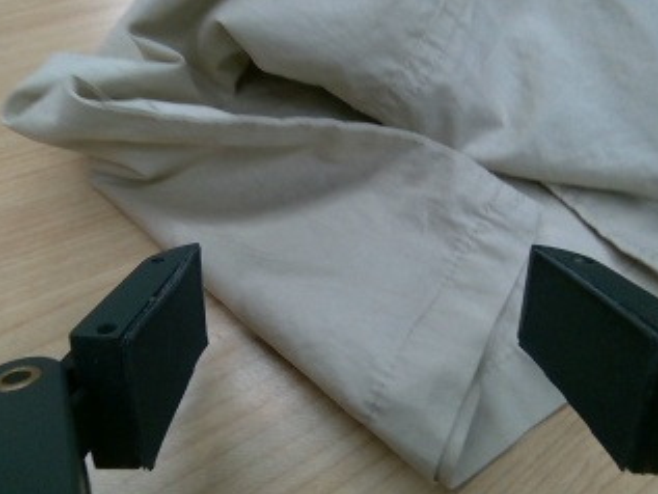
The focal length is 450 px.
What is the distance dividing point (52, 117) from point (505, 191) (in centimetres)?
13.1

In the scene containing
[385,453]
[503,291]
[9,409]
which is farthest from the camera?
[503,291]

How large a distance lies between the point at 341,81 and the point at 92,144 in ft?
0.243

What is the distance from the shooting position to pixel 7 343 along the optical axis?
11.4 cm

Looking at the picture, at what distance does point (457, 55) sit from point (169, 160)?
0.094 m

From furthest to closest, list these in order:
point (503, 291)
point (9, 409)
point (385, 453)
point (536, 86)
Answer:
1. point (536, 86)
2. point (503, 291)
3. point (385, 453)
4. point (9, 409)

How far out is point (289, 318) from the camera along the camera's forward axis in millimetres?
118

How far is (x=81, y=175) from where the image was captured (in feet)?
0.473

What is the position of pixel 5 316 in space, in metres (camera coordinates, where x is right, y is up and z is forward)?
(-0.086, -0.018, 0.117)

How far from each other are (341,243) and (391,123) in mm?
44

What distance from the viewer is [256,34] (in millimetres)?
130

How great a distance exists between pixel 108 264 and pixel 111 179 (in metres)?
0.030

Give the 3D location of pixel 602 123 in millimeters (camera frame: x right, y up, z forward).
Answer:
(88, 40, 145)

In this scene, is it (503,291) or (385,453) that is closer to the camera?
(385,453)

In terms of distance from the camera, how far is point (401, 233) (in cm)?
13.6

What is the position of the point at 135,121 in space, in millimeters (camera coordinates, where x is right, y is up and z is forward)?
(-51, 33, 119)

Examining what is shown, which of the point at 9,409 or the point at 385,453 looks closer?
the point at 9,409

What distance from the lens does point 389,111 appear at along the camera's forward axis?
5.58 inches

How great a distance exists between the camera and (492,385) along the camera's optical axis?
11.5 centimetres

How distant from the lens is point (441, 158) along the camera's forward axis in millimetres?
145

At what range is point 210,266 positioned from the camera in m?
0.127

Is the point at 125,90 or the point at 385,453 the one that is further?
the point at 125,90

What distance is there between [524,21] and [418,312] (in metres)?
0.106
